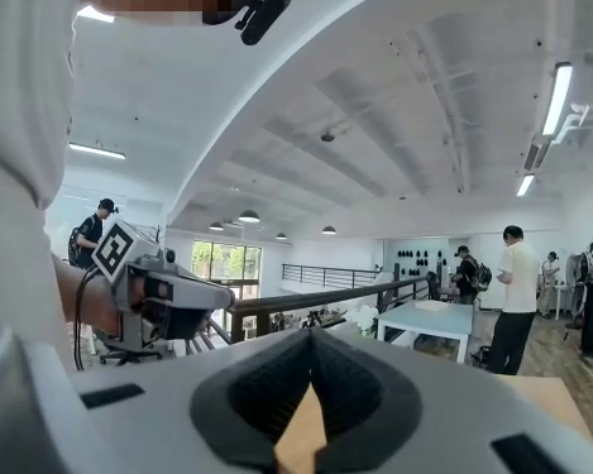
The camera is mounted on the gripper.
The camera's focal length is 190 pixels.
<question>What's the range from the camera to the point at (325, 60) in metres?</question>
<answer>approx. 0.71 m</answer>
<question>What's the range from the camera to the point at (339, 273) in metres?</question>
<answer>approx. 6.54 m</answer>
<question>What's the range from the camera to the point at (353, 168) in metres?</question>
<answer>approx. 4.80 m</answer>
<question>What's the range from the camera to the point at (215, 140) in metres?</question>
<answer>approx. 1.48 m</answer>
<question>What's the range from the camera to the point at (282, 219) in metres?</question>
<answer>approx. 7.57 m</answer>
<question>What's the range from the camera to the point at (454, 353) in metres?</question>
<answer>approx. 1.86 m</answer>
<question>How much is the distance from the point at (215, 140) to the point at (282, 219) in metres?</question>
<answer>approx. 6.09 m</answer>
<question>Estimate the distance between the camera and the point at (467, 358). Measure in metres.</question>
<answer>approx. 1.64 m</answer>
